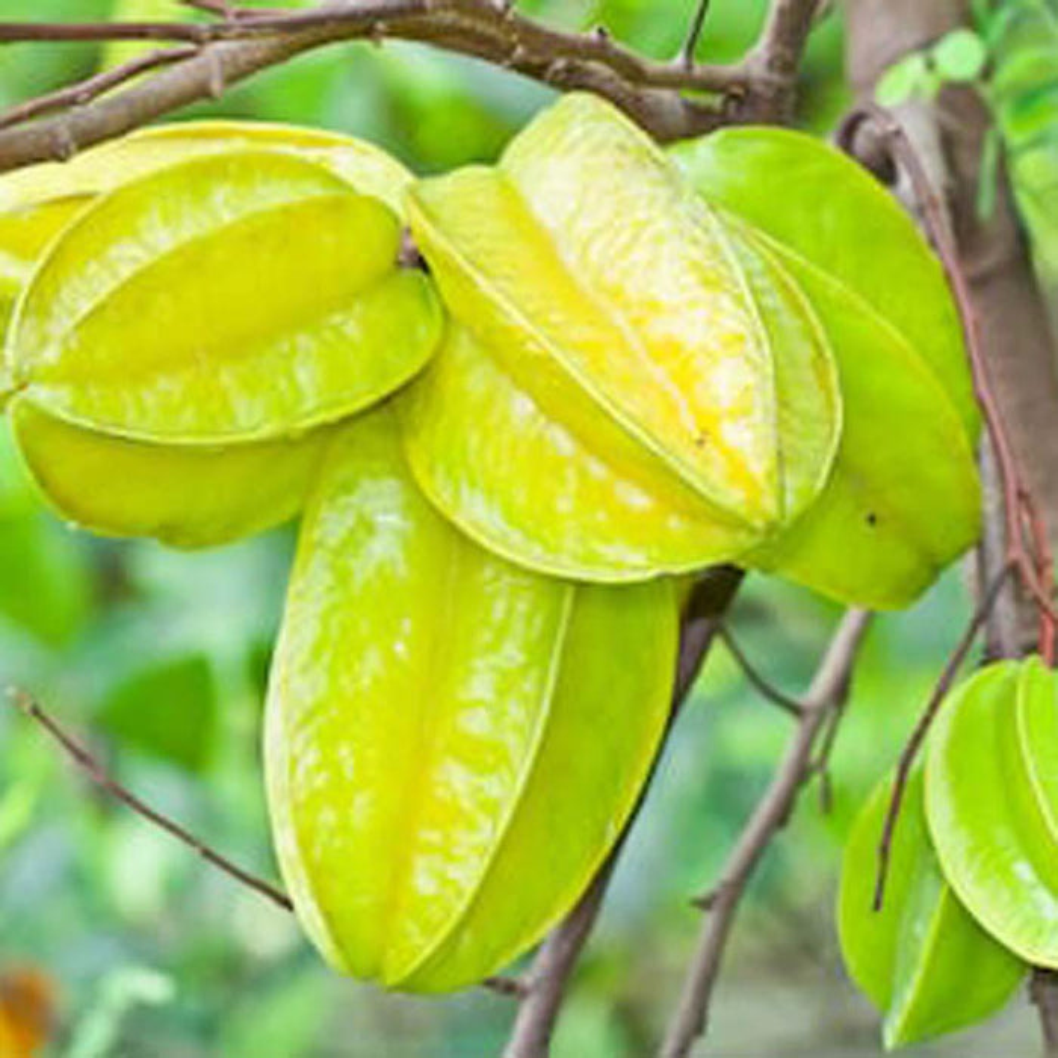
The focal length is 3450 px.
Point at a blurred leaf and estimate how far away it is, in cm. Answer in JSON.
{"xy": [167, 711], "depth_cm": 95.7}
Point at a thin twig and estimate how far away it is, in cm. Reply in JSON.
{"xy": [984, 389], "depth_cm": 56.5}
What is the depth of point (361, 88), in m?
0.957
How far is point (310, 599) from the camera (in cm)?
52.0
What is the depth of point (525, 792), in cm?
51.7
